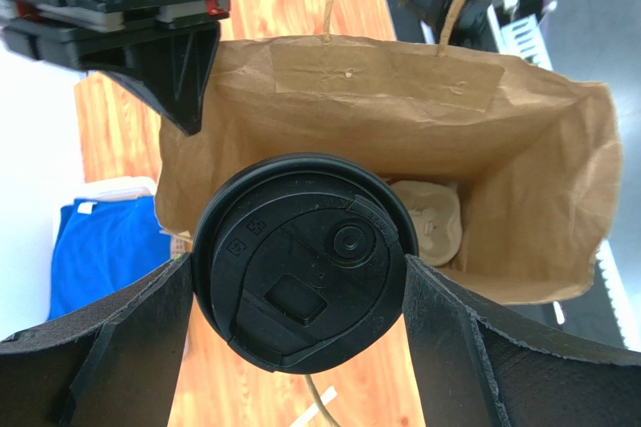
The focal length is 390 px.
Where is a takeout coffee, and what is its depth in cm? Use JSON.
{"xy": [301, 289], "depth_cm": 14.1}
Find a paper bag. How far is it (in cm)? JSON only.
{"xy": [532, 178], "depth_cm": 31.3}
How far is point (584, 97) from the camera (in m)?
0.248
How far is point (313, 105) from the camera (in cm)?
30.0
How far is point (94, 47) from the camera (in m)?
0.168
